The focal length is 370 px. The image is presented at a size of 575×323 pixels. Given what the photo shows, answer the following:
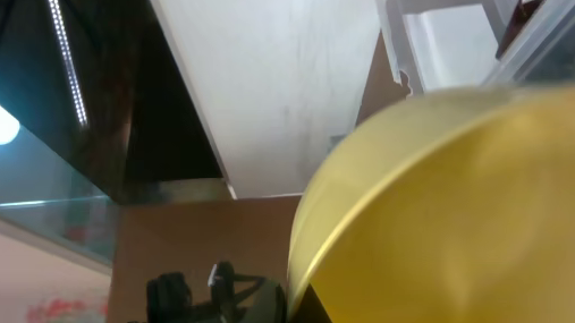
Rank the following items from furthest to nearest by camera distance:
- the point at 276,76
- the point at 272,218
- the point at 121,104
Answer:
1. the point at 272,218
2. the point at 121,104
3. the point at 276,76

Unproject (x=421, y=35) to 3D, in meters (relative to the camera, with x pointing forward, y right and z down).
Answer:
(0.272, 0.099, -0.093)

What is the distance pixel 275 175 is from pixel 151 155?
1.257 feet

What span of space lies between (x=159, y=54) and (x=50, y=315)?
6.267 ft

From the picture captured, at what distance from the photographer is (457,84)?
251 mm

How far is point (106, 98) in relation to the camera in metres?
0.926

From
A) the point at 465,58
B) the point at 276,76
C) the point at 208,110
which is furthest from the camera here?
the point at 208,110

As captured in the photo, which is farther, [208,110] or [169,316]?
[208,110]

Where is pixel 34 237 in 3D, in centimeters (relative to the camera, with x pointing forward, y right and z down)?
(161.4, -112.3, 33.8)

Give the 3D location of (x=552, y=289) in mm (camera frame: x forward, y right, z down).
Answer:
(117, 85, 41)

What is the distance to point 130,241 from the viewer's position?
124.9cm

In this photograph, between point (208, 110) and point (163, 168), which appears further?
point (163, 168)

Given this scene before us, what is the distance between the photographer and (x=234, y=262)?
1.203 meters

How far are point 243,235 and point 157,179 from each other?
0.348m

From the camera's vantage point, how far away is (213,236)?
4.089 feet

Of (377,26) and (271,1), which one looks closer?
(271,1)

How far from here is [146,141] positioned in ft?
3.453

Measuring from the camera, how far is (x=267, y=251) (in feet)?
3.989

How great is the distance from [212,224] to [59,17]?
0.755 metres

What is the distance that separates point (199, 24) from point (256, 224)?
0.784m

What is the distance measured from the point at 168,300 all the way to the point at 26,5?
26.97 inches

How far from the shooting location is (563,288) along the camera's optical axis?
0.115 m

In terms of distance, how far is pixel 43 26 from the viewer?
0.810 m
